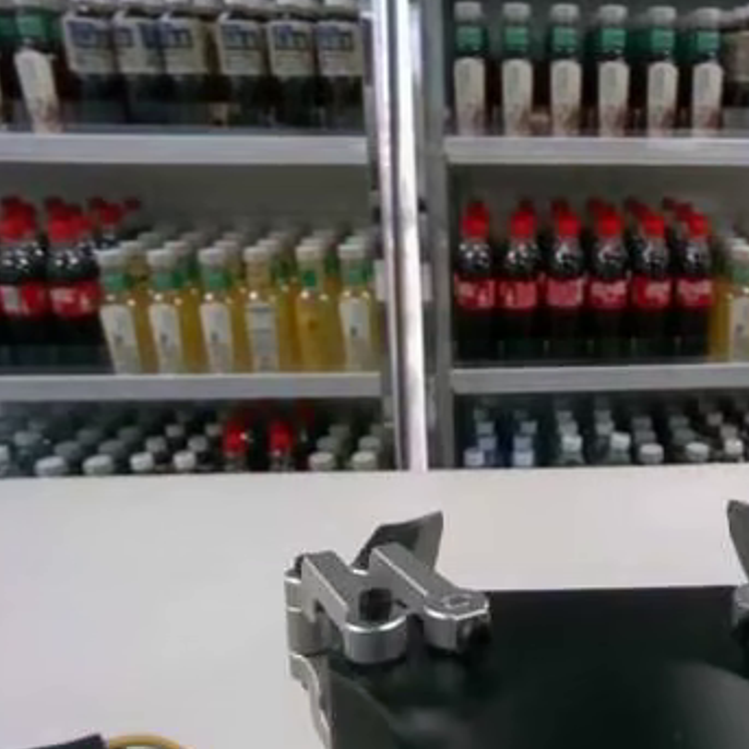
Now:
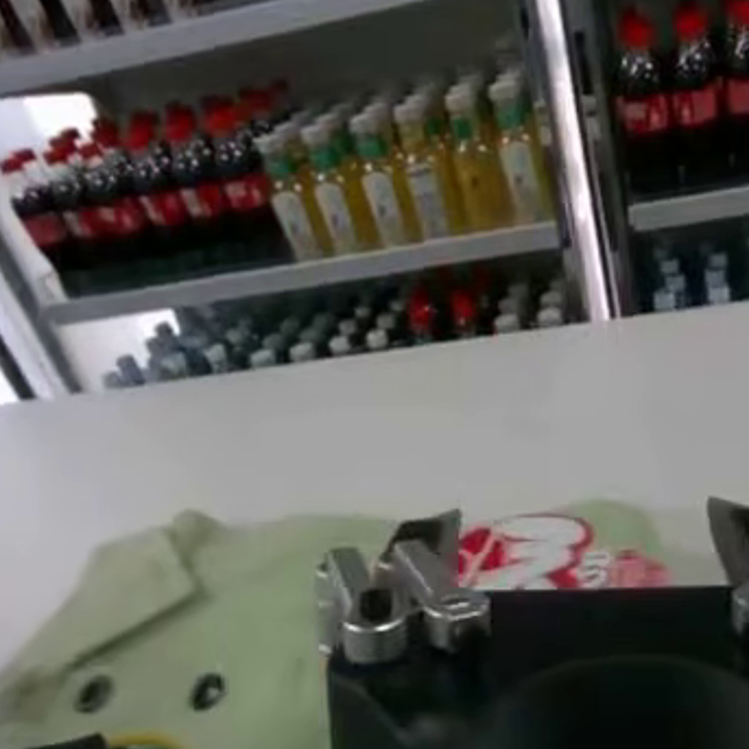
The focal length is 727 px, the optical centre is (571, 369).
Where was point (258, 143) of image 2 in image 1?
[99, 254]
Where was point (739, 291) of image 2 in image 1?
[541, 457]
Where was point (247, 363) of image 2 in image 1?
[32, 469]
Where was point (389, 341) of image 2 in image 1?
[198, 464]
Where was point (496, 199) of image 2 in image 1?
[330, 345]
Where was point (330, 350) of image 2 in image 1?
[131, 466]
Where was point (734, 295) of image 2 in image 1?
[537, 461]
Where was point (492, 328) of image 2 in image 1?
[306, 464]
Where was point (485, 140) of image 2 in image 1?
[328, 291]
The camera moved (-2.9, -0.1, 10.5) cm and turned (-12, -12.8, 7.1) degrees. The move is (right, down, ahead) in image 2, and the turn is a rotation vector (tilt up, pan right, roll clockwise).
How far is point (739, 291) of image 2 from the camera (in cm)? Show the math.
Same point in image 1: (541, 457)
Lens distortion: small
Without the rotation = (541, 457) rotated by (12, 12.8, -7.1) degrees = (707, 297)
Shift in x = 707 - 739 = -32 px
Pixels from centre = 707 - 571 = 136 px
Depth = (focal length * move right - pixels from centre * move ahead) / shift = (727 * (-2.9) - 136 * 10.5) / (-32) = (-2108.3 - 1428) / (-32) = -3536.3 / (-32) = 110.5 cm
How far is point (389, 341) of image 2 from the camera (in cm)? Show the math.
Same point in image 1: (198, 464)
Lens distortion: small
Without the rotation = (198, 464) rotated by (12, 12.8, -7.1) degrees = (391, 341)
Shift in x = 391 - 389 = 2 px, too small to triangulate
Depth ≈ 120.9 cm
